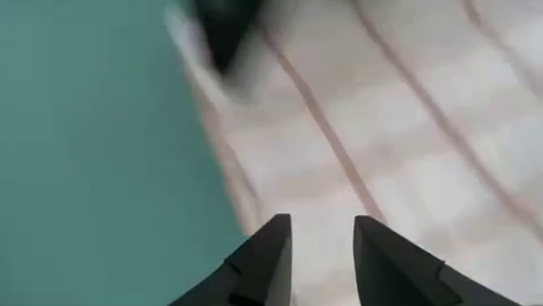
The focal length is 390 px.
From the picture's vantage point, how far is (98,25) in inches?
14.16

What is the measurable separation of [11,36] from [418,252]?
0.421 meters

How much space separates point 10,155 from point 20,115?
0.128ft

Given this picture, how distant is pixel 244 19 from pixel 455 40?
0.596 ft

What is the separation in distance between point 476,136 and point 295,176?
11.9cm

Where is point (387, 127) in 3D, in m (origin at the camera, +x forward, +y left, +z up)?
(0.260, -0.078, 0.017)

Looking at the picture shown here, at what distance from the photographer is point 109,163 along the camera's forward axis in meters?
0.281

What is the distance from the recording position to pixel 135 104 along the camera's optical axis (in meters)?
0.306

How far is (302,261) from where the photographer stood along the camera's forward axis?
0.723 ft

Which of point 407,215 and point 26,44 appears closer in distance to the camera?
point 407,215

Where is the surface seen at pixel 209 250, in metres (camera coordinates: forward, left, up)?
(0.235, 0.038, -0.059)

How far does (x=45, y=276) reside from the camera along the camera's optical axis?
242 mm

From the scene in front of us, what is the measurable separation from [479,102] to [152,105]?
237mm

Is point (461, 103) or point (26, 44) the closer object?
point (461, 103)

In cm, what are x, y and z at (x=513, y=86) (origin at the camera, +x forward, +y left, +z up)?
(26.0, -16.6, 4.5)

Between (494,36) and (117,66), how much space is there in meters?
0.299

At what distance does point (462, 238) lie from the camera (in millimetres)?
213

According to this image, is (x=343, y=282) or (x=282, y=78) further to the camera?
(x=282, y=78)

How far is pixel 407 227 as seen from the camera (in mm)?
222

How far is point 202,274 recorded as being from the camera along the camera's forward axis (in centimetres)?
22.8

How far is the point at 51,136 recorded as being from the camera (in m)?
0.301
